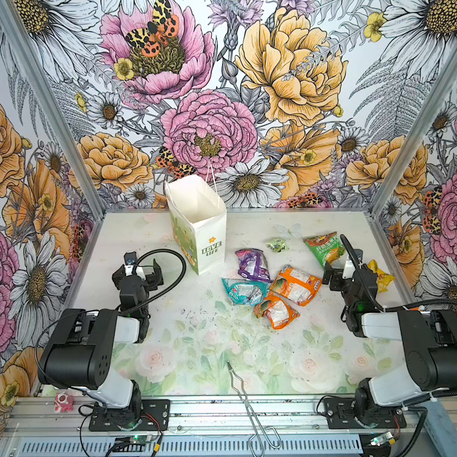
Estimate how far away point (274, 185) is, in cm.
118.2
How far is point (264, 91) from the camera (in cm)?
90.6
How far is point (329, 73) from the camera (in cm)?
86.3
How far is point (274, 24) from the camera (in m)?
0.777
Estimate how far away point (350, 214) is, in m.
1.240
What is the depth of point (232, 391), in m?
0.793
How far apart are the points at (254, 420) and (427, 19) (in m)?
1.148
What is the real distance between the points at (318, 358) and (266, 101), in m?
0.808
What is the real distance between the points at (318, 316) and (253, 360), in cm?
26.1
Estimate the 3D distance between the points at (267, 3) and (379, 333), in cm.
84.8
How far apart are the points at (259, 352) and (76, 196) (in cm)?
86.4
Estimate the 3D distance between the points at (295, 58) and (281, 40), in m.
0.063
